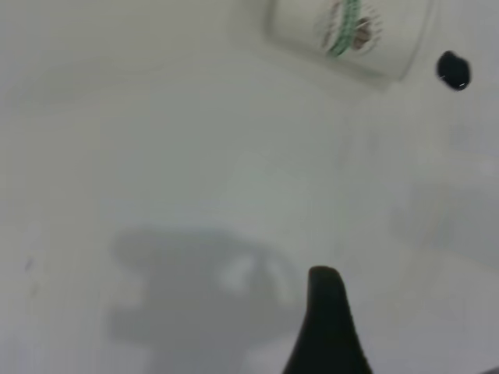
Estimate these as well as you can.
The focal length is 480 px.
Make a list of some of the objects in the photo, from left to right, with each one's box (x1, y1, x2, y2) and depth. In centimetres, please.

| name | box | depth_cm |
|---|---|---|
| white paper cup | [270, 0, 434, 79] | 38.4 |
| small black object | [437, 51, 471, 91] | 45.9 |

